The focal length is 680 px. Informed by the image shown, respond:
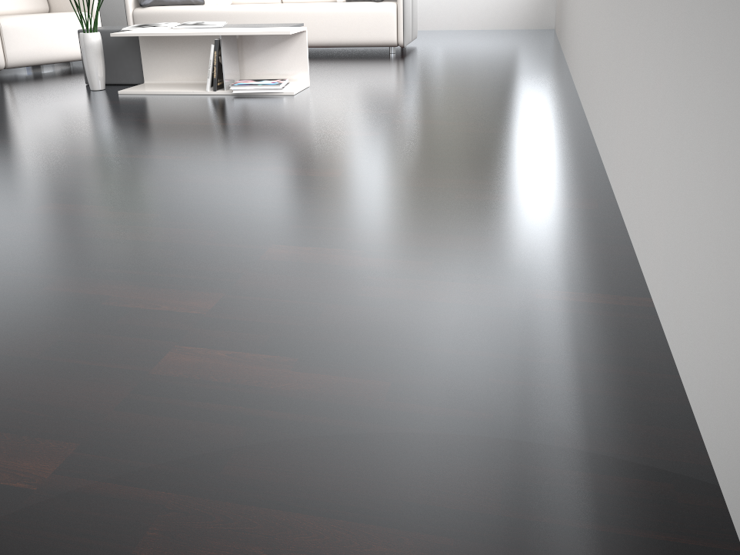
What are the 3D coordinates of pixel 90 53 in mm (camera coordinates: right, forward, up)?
(-1508, 3523, 1202)

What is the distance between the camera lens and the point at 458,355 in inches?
41.5

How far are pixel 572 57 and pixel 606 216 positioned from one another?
93.7 inches

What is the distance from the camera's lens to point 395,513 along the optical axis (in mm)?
768

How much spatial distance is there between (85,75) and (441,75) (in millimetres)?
2075

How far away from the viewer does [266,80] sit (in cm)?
348

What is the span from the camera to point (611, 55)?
190cm

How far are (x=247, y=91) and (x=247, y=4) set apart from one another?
2.16 metres

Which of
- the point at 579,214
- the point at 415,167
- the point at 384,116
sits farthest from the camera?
the point at 384,116

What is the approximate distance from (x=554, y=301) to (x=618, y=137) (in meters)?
0.70

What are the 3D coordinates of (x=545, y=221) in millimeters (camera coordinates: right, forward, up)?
(407, 1573, 130)

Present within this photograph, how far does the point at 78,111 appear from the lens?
3059 millimetres

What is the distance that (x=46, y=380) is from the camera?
1.02 meters

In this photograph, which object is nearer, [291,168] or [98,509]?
[98,509]

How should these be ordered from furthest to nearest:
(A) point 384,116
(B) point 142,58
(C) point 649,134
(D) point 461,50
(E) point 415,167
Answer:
(D) point 461,50, (B) point 142,58, (A) point 384,116, (E) point 415,167, (C) point 649,134

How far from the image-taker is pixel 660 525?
0.74 meters

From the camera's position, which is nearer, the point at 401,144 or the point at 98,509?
the point at 98,509

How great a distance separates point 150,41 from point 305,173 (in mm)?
2163

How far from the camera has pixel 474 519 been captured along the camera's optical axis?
2.49ft

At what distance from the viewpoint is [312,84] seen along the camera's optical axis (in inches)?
143

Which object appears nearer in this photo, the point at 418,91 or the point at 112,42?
the point at 418,91

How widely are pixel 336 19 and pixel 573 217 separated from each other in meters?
3.80

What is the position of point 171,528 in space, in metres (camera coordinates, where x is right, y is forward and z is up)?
(-0.21, 0.76, -0.26)
